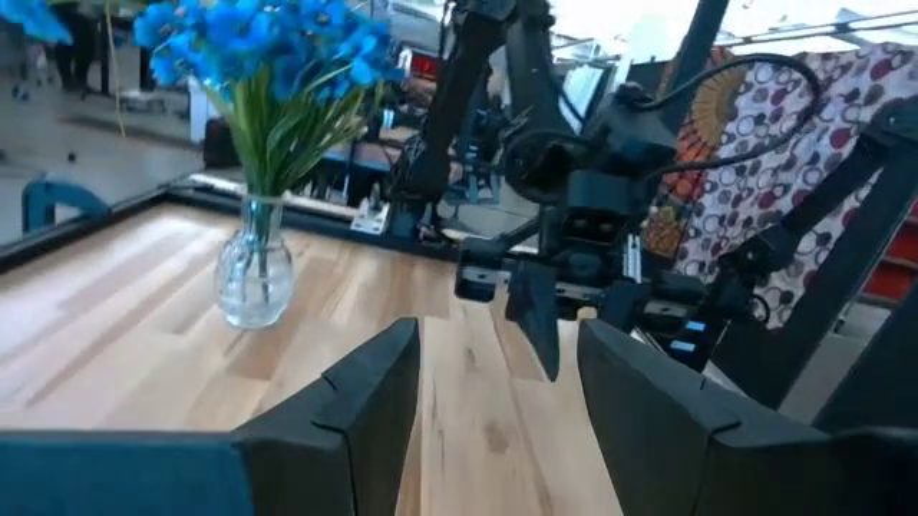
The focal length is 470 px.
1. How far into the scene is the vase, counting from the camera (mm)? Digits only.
426
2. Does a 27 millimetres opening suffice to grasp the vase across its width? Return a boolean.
False
